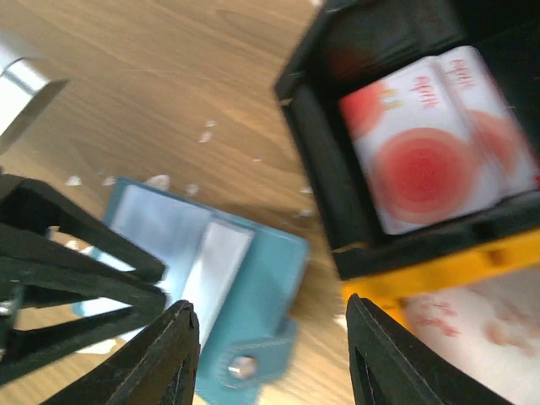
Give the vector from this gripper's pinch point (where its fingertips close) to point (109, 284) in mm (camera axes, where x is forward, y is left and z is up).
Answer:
(42, 68, -1)

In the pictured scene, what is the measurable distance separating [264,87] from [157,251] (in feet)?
0.441

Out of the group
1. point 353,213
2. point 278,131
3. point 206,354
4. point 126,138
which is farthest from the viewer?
point 126,138

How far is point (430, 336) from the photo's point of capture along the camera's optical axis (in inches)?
6.71

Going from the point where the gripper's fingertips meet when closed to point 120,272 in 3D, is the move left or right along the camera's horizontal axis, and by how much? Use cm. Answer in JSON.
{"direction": "left", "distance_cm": 6.7}

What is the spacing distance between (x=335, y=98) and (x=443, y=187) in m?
0.079

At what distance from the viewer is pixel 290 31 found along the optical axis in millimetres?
234

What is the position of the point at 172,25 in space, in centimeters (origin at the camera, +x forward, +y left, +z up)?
(26.1, 7.9, 14.2)

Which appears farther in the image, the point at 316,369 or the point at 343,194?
the point at 316,369

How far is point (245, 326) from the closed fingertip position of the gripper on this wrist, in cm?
9.2

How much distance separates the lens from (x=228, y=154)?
0.230 m

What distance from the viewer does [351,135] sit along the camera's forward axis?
19.3 cm

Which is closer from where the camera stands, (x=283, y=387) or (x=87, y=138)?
(x=283, y=387)

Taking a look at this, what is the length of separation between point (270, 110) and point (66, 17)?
220mm

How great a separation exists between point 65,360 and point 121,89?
0.209m

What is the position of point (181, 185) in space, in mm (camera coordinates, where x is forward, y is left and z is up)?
(235, 64, 13)

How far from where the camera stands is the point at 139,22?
0.270 metres

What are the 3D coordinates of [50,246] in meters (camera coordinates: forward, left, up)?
(0.126, 0.085, -0.017)

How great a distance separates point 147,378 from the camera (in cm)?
5.7

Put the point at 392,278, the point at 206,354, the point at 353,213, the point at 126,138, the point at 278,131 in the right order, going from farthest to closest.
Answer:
1. the point at 126,138
2. the point at 278,131
3. the point at 206,354
4. the point at 353,213
5. the point at 392,278

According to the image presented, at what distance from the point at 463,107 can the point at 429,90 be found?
0.80 inches

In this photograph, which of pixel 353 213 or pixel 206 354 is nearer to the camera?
pixel 353 213

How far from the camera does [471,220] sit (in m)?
0.115

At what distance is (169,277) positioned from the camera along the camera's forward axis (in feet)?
0.705

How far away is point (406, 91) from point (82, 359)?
10.92 inches

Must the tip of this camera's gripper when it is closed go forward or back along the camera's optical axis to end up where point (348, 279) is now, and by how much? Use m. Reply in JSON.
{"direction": "forward", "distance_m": 0.064}

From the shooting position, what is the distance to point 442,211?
17.3cm
